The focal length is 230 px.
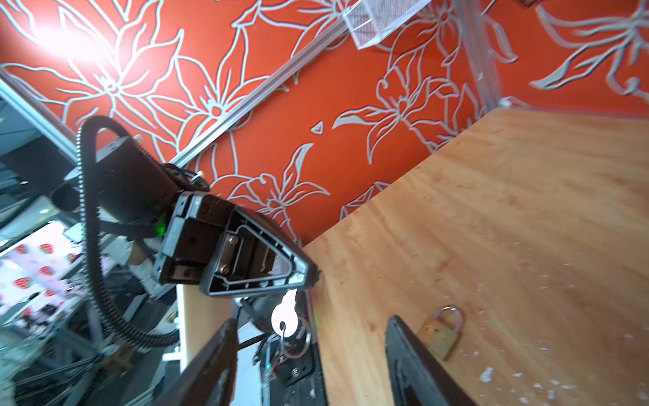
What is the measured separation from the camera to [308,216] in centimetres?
79.1

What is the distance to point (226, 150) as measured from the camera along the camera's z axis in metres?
0.658

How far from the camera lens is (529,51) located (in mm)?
570

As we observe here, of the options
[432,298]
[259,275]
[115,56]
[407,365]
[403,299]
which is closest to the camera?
[407,365]

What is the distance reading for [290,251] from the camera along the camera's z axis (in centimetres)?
16.3

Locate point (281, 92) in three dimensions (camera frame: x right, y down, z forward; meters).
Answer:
(-0.119, -0.284, 0.626)

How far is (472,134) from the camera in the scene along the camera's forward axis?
27.02 inches

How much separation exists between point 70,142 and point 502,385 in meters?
0.971

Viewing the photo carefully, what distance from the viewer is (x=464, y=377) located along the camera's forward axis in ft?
1.082

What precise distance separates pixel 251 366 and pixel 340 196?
49.4 centimetres

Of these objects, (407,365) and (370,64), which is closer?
(407,365)

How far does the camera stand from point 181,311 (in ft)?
0.579

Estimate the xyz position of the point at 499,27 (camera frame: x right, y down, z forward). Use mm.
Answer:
(440, -415, 599)

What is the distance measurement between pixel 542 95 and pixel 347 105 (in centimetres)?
48.2

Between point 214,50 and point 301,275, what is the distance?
62.6cm

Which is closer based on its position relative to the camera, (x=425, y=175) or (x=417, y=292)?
(x=417, y=292)

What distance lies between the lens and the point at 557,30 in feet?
1.638

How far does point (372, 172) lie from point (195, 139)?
539 mm

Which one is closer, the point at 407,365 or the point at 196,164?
the point at 407,365

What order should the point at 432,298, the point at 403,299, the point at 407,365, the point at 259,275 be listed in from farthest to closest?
the point at 403,299 > the point at 432,298 > the point at 259,275 > the point at 407,365

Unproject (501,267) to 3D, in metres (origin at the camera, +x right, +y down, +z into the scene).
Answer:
(0.285, 0.097, 0.399)

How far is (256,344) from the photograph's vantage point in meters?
0.574

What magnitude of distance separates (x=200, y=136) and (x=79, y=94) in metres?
0.290
